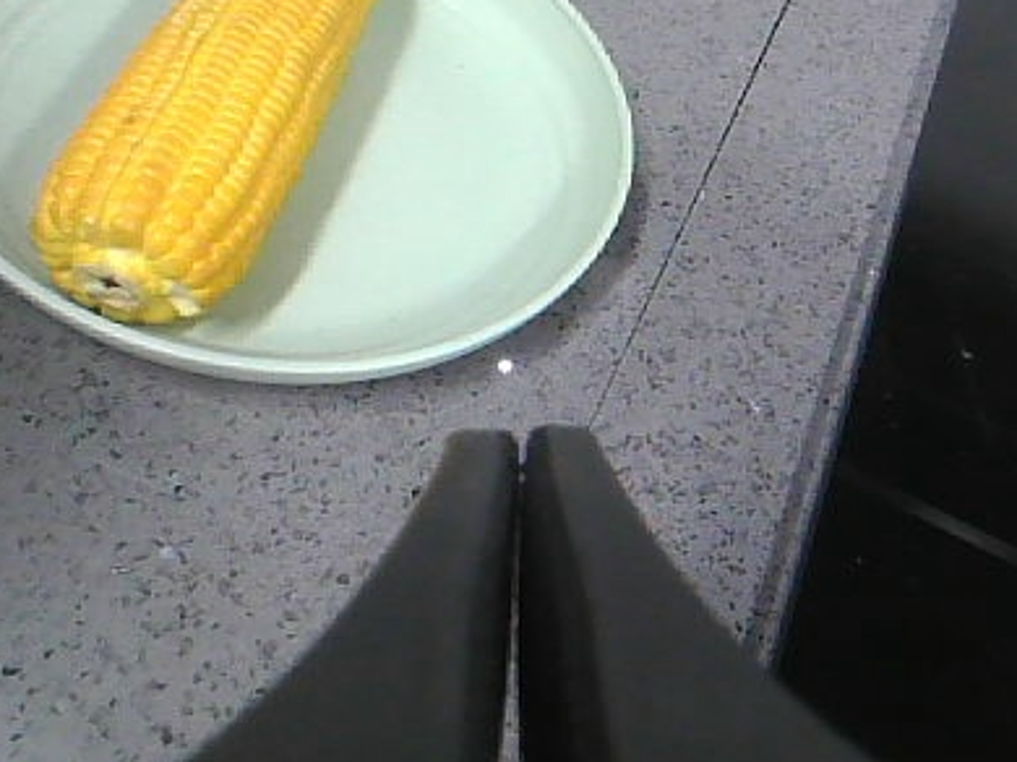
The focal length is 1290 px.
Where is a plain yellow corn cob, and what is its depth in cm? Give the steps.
Position in the image: (165, 191)
Opposite edges: (147, 39), (317, 129)
Apparent size = sqrt((317 - 147)**2 + (129 - 39)**2) = 192 px
Real size ~ 4.8 cm
Distance from the camera = focal length * real size / apparent size = 1290 * 4.8 / 192 = 32.2 cm
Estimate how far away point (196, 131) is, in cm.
30.7
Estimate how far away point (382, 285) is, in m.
0.328
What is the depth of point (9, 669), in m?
0.250
